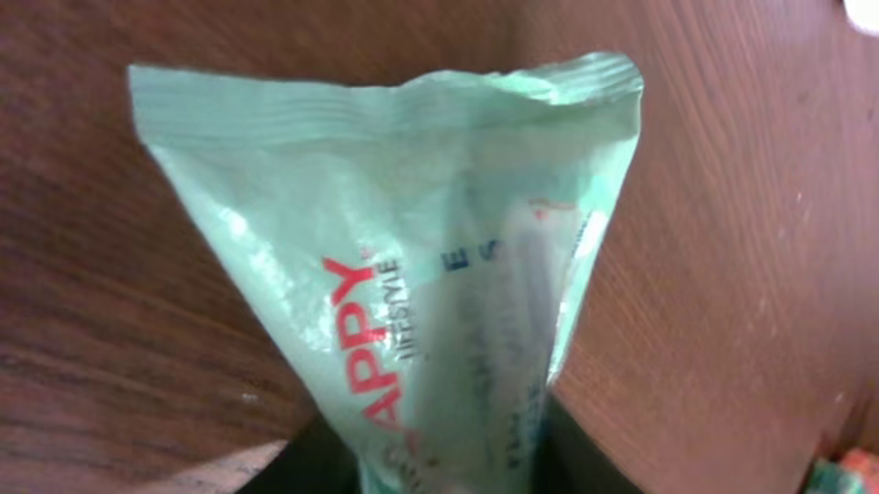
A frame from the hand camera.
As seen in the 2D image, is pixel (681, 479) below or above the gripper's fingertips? Pixel (681, 479) appears below the gripper's fingertips in the 2D image.
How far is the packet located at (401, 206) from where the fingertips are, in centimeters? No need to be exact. I estimate 5 centimeters.
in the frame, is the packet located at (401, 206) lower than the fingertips No.
